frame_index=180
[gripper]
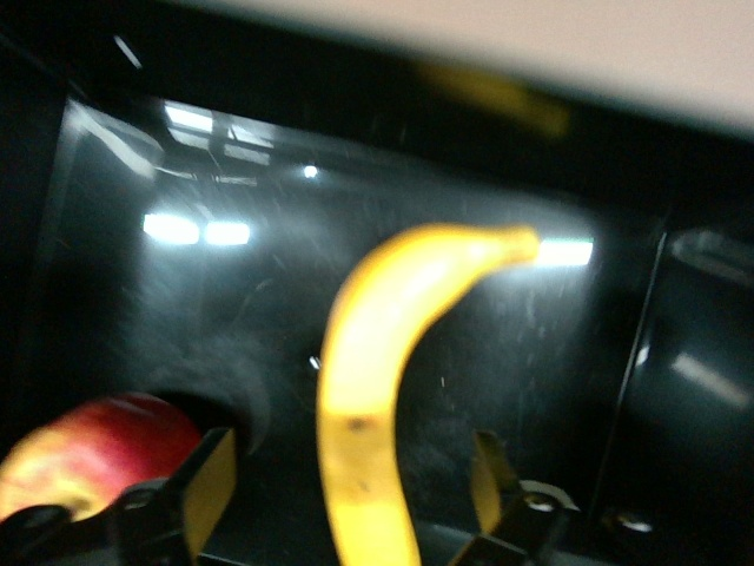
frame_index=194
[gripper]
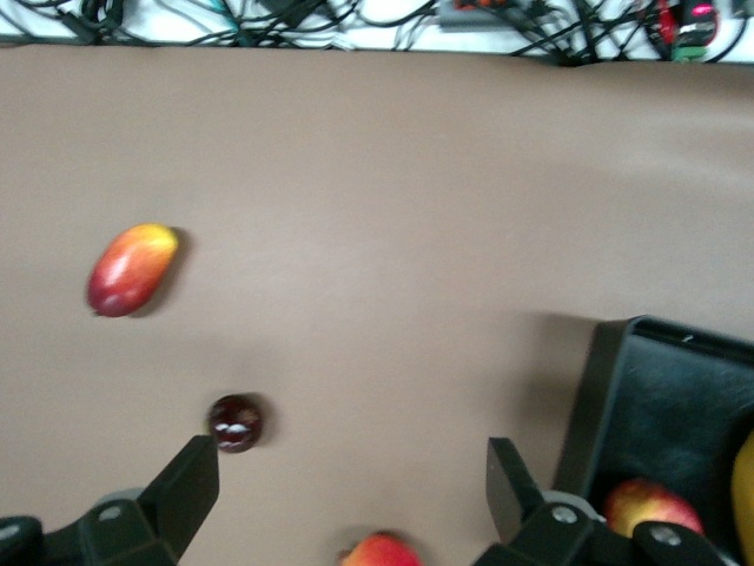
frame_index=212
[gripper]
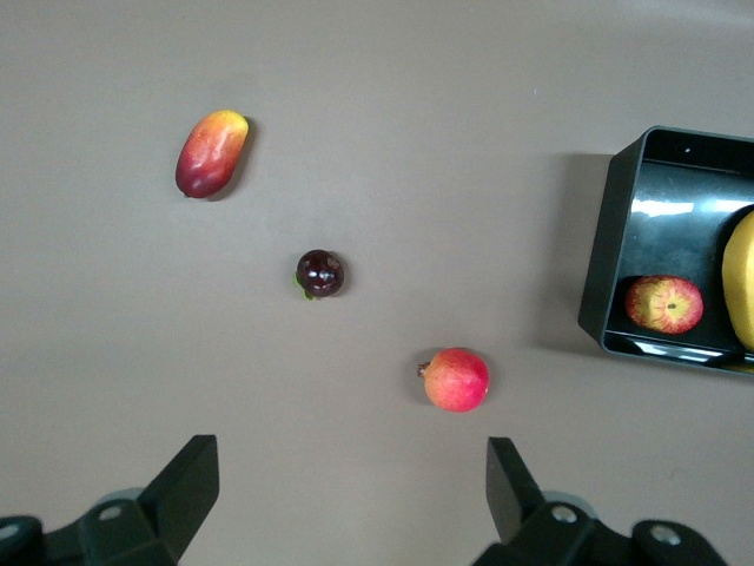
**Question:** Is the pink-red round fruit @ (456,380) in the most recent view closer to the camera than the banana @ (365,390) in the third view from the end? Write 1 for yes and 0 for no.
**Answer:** 0

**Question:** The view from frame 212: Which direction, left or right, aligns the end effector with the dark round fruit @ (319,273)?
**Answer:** left

